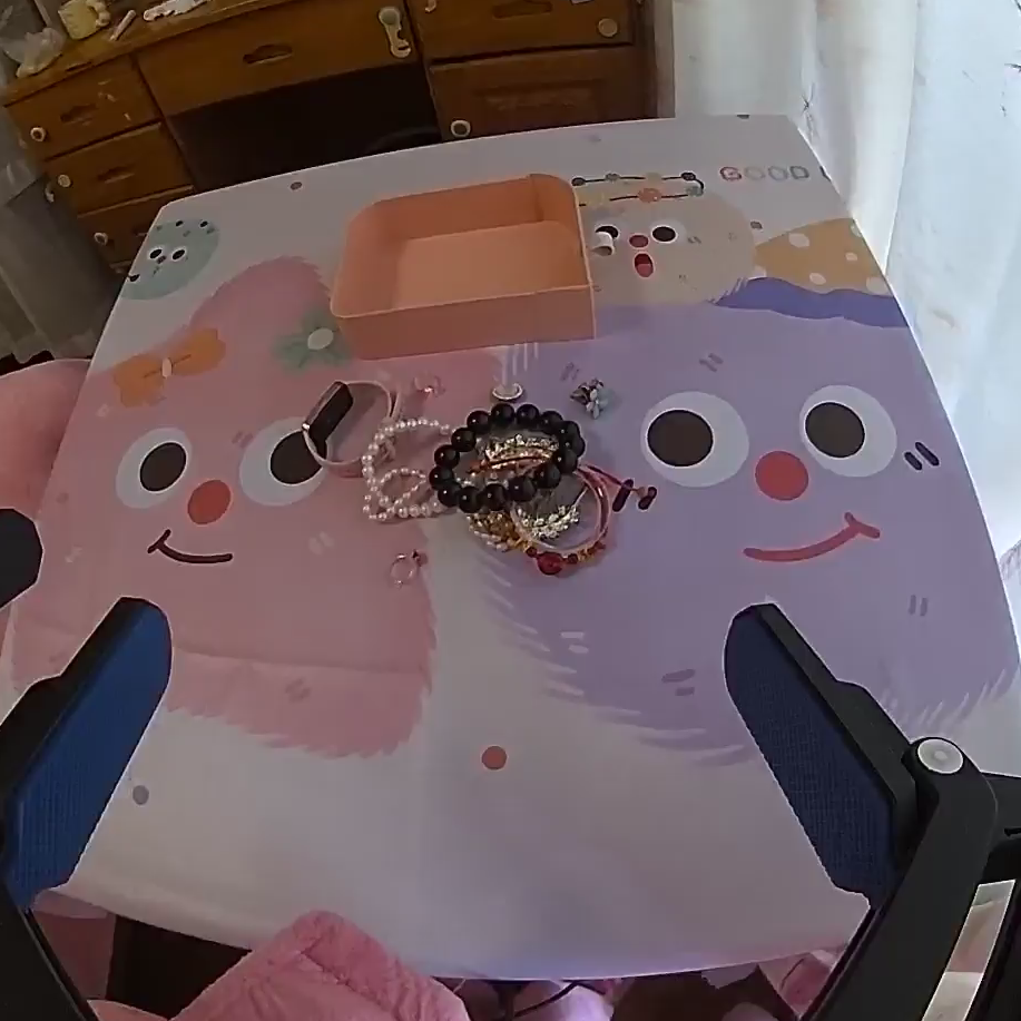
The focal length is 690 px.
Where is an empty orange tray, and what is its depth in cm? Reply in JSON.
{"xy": [462, 316], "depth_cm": 45.2}
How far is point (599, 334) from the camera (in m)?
0.463
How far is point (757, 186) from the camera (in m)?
0.519
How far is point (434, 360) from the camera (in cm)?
48.1
